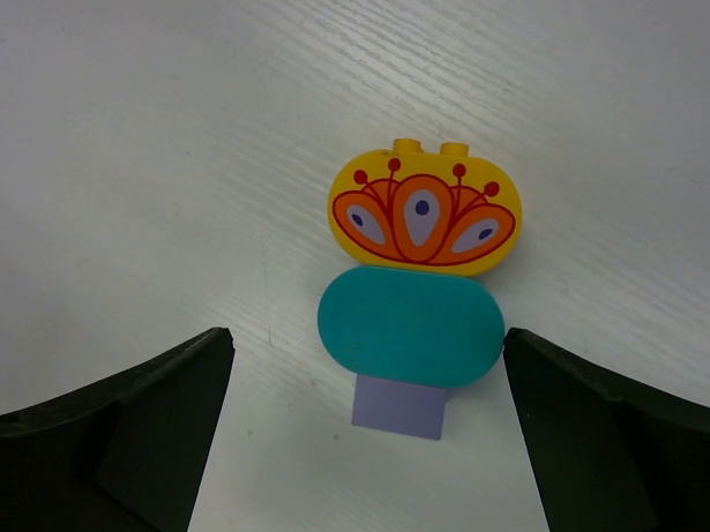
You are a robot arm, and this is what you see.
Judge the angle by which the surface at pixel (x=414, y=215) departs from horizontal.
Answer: About 0 degrees.
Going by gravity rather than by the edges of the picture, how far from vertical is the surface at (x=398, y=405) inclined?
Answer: About 89 degrees.
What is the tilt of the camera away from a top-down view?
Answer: About 13 degrees.
